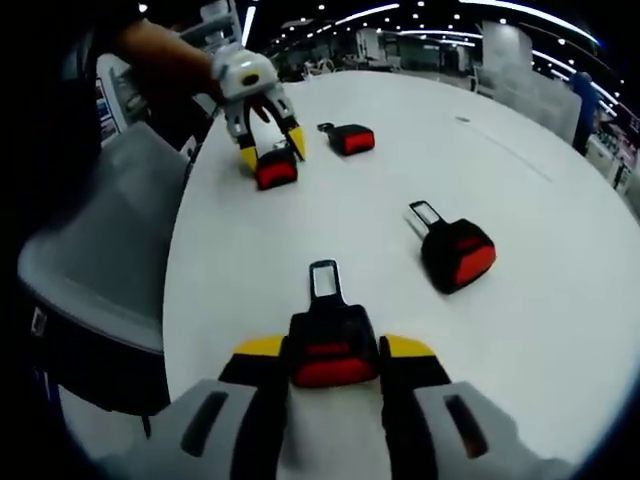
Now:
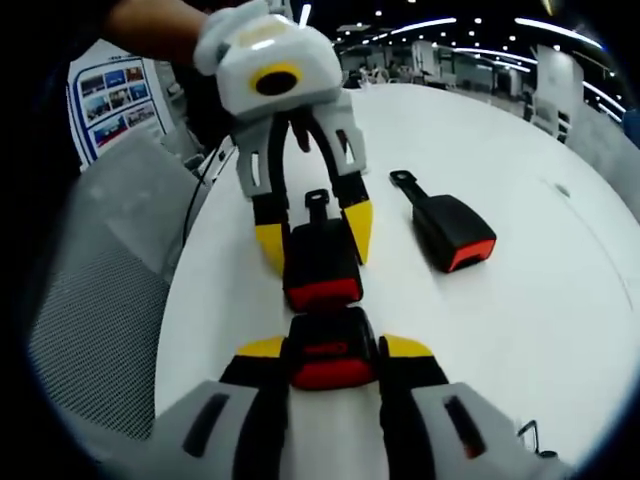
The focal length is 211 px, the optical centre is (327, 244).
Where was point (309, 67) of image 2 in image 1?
[264, 72]
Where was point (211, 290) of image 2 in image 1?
[211, 197]
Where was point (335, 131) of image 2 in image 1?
[277, 100]
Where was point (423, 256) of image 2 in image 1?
[334, 153]
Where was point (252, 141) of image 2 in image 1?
[234, 111]
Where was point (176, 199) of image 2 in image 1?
[171, 168]
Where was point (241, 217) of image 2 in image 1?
[224, 165]
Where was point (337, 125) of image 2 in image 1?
[277, 97]
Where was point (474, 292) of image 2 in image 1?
[366, 160]
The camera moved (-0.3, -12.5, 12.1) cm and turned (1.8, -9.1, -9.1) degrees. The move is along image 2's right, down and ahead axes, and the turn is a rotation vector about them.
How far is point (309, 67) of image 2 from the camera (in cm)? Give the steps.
Same point in image 1: (264, 72)
Lens distortion: too large to triangulate
Depth ≈ 8.4 cm
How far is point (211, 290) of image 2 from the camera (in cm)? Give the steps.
Same point in image 1: (211, 197)
Lens distortion: too large to triangulate
Depth ≈ 17.3 cm
